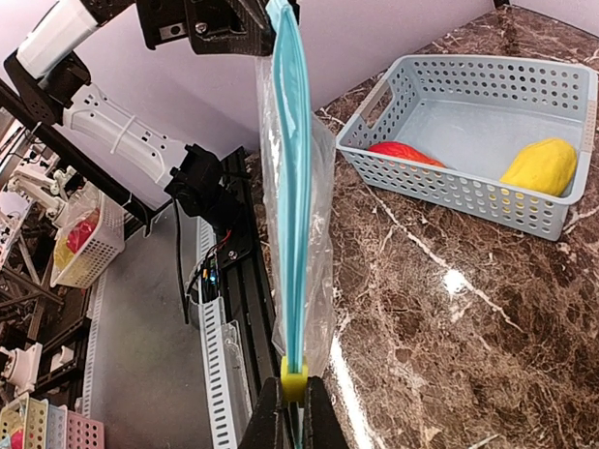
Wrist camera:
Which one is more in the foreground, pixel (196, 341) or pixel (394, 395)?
Closer: pixel (394, 395)
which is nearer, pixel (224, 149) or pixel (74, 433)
Pixel (74, 433) is nearer.
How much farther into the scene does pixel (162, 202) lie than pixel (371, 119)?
Something like 31.4 cm.
